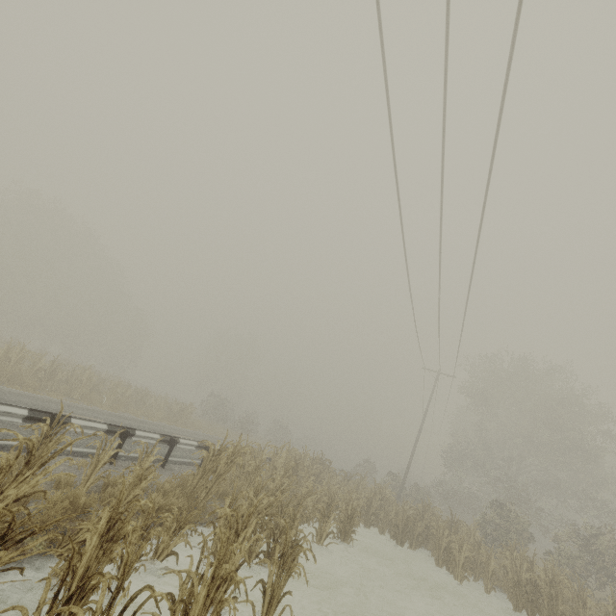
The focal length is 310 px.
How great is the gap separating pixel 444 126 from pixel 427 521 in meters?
15.8

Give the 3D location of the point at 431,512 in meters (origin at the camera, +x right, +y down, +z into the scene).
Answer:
(5.89, 9.75, 14.68)

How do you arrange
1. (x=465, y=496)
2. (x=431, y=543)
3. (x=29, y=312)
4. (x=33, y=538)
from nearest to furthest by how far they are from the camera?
(x=33, y=538) < (x=431, y=543) < (x=465, y=496) < (x=29, y=312)

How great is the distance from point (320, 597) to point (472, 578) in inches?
356

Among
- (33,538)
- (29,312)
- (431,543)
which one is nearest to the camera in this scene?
(33,538)

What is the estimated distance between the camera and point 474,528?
1394 cm

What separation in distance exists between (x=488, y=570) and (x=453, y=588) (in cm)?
142

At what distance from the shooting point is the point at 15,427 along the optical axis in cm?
764

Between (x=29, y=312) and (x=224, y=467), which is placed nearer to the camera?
(x=224, y=467)

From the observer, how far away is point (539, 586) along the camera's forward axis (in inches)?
399

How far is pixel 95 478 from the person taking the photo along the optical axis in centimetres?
603

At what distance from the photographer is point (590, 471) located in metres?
26.1

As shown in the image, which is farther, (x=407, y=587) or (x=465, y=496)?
(x=465, y=496)

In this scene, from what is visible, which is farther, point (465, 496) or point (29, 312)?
point (29, 312)

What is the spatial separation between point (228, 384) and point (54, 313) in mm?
30576

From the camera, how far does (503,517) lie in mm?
17625

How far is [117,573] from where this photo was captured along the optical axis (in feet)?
14.5

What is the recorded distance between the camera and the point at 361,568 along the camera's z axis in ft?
34.2
